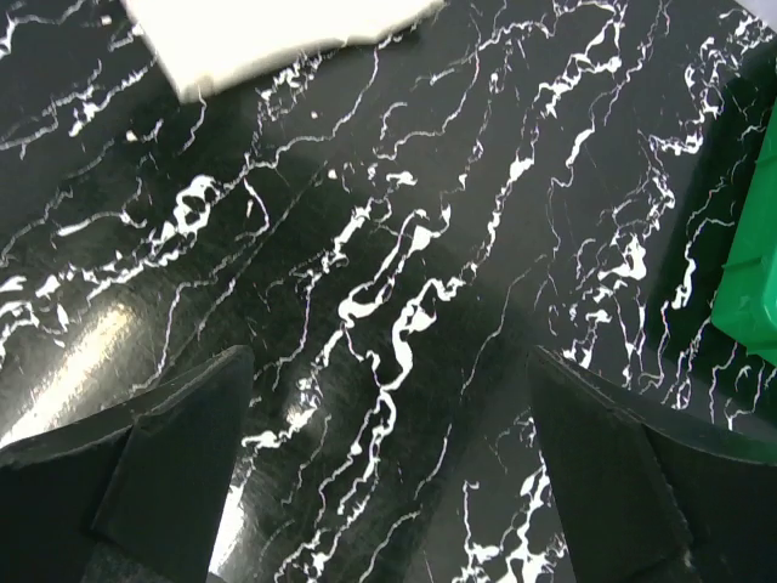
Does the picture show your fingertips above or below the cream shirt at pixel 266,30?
Below.
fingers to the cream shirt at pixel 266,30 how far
About 29.0 cm.
